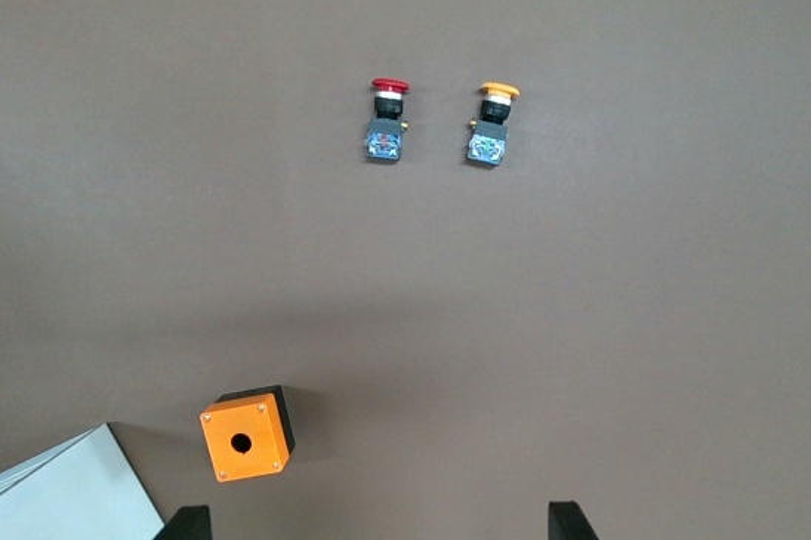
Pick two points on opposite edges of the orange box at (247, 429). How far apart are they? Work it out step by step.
True span ≈ 9.0 cm
Endpoints: (238, 393), (258, 475)
Span in the image = √((258 - 238)² + (475 - 393)²) = 84 px
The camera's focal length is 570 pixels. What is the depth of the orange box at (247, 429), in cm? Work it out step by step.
Distance from the camera = focal length × true span / span in the image = 570 × 9.0 / 84 = 61.1 cm
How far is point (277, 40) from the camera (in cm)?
58.3
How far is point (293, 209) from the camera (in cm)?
61.4
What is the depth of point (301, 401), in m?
0.65
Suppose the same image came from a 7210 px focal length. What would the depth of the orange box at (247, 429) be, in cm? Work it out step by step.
Distance from the camera = focal length × true span / span in the image = 7210 × 9.0 / 84 = 772.5 cm
